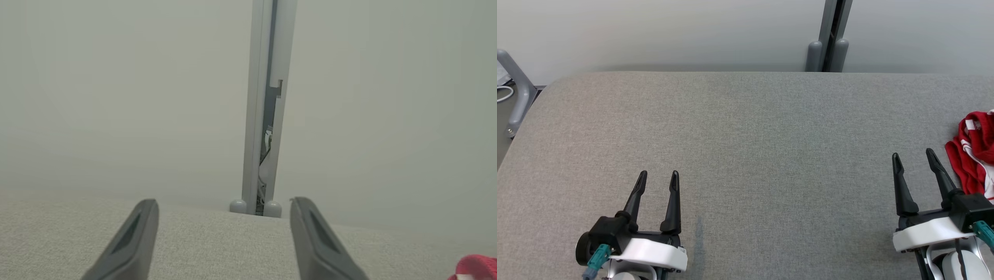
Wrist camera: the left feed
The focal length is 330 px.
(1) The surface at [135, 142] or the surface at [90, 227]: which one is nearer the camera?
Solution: The surface at [90, 227] is closer.
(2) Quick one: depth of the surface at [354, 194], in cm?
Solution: 68.5 cm, roughly.
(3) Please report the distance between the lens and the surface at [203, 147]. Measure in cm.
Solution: I'd say 67.4 cm.
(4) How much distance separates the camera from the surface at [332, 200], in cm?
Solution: Depth: 69.5 cm.
